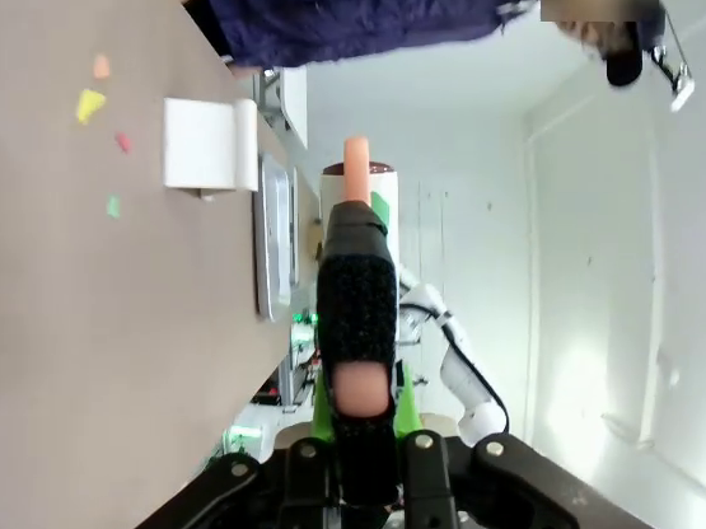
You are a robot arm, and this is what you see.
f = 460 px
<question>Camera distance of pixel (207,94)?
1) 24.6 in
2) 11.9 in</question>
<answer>1) 24.6 in</answer>
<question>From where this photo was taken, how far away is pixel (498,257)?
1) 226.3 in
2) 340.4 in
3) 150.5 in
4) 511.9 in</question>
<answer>3) 150.5 in</answer>
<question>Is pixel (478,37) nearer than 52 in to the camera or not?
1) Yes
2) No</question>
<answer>1) Yes</answer>
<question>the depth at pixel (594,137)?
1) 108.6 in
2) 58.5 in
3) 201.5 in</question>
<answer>1) 108.6 in</answer>
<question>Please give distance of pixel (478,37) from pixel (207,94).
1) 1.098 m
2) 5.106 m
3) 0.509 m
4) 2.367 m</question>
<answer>3) 0.509 m</answer>
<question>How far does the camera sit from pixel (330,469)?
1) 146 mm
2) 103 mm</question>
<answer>2) 103 mm</answer>
